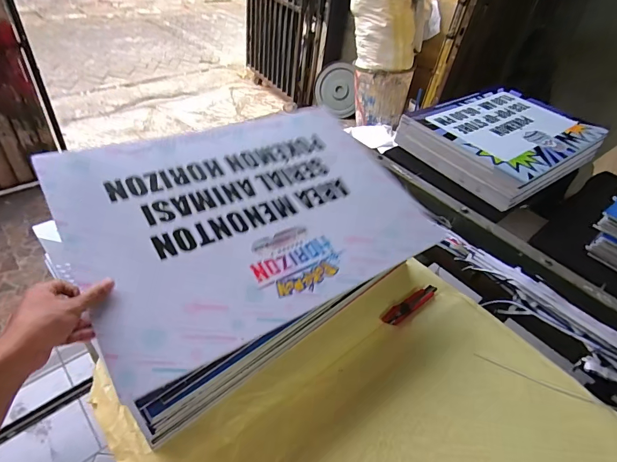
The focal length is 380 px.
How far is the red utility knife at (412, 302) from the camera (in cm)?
76.0
